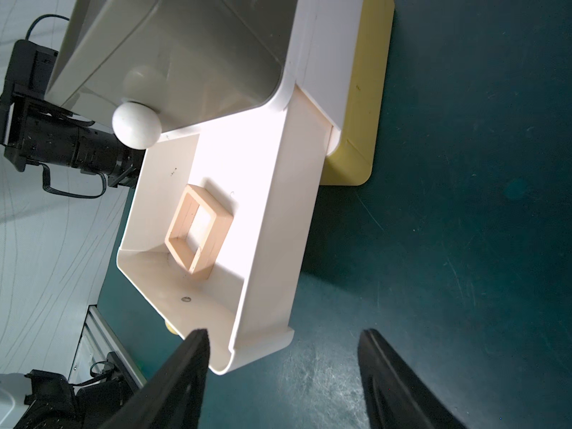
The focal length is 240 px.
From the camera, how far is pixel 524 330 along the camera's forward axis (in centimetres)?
16.4

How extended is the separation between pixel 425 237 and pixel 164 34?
0.710 feet

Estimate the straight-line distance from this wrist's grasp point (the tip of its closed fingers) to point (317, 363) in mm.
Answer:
165

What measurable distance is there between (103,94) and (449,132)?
26.6 cm

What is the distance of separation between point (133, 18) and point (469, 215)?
0.235 meters

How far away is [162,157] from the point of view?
0.265 m

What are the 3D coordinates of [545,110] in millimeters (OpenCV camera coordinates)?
(185, -70, 180)

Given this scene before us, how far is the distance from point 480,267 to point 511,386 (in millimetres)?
70

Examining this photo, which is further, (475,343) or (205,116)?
(475,343)

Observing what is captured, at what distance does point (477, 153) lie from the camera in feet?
0.648

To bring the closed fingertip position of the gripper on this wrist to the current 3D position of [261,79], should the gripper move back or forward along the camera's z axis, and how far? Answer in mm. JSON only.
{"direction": "forward", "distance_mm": 23}

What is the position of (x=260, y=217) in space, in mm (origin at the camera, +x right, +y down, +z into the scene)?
(-15, 2, 139)

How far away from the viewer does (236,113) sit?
145 mm

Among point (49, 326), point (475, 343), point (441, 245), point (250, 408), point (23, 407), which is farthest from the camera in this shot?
point (49, 326)

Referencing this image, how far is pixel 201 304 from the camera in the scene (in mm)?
209

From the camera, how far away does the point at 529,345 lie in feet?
0.530

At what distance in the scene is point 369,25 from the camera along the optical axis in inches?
8.19

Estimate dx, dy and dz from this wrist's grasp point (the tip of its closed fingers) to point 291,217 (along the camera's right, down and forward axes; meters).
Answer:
(0.003, -0.048, 0.066)

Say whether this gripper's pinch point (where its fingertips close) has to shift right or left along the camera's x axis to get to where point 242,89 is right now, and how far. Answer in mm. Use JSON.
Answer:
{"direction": "left", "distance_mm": 22}

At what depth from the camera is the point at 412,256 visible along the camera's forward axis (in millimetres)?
209

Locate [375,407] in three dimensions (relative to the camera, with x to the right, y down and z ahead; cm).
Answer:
(2.8, 5.7, 7.9)

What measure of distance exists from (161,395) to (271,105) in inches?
4.92

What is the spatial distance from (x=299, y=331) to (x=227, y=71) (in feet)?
0.753

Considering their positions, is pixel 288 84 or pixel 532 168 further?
pixel 532 168

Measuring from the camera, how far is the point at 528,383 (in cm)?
15.8

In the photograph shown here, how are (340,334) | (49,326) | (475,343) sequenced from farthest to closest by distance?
(49,326), (340,334), (475,343)

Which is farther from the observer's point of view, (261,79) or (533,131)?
(533,131)
